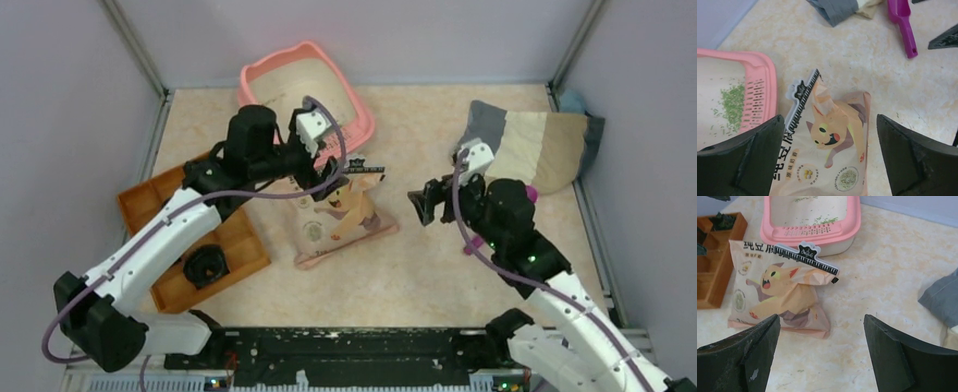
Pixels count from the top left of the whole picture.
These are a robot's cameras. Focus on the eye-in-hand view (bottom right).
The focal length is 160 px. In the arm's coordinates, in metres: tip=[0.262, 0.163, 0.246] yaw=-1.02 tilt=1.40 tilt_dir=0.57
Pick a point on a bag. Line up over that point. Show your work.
Bag: at (778, 294)
Going straight down, the gripper lands at: (836, 357)
Offset right in the picture ≈ -0.106 m
Offset up in the picture ≈ 0.104 m
Picture right, in the arm's axes = (cos(yaw), sin(yaw)) = (cos(-1.02), sin(-1.02)) = (0.523, -0.852)
Picture up, in the arm's axes = (-sin(yaw), cos(yaw)) = (0.852, 0.523)
Move = offset right × picture right + offset up × picture up = -0.106 × (0.523, -0.852) + 0.104 × (0.852, 0.523) = (0.033, 0.145) m
Goal = tip + move = (0.262, 0.163) + (0.033, 0.145) = (0.295, 0.308) m
Length of the move = √(0.033² + 0.145²) = 0.149 m
Lined up before the move (within 0.02 m)? 0.149 ≥ 0.02, so no
